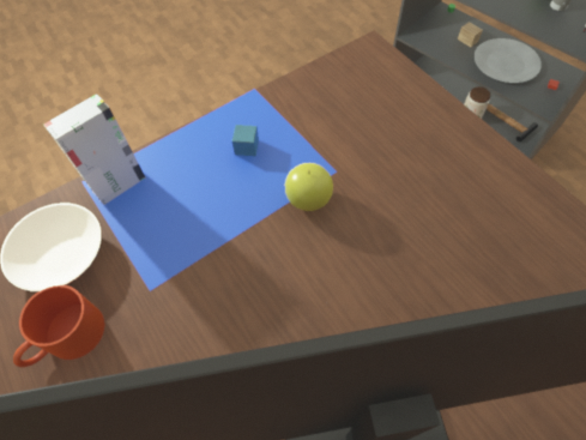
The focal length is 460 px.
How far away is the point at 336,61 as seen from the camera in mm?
1012

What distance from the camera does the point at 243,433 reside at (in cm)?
41.5

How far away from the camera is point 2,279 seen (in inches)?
30.03

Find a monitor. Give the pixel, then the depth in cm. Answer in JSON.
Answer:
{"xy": [318, 396], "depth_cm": 31.1}

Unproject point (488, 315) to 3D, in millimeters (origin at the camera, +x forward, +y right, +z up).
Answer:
(219, 94, -46)

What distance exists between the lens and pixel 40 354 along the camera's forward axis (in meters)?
0.67

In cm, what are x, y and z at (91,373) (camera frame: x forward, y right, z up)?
(68.0, -30.3, -23.1)

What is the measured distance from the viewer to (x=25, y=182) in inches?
72.40

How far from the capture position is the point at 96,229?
0.77 metres

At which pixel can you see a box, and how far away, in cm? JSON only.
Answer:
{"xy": [97, 148], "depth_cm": 73.9}

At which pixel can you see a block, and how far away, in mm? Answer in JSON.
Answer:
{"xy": [245, 140], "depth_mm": 848}

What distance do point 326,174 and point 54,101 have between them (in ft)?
5.86

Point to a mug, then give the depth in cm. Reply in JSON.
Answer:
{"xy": [56, 321], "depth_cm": 71.9}

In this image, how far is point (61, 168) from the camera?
187.2 cm

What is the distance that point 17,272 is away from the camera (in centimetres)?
74.3

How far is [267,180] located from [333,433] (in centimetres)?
44.6

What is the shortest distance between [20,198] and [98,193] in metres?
1.24

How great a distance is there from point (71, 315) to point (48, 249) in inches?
5.42
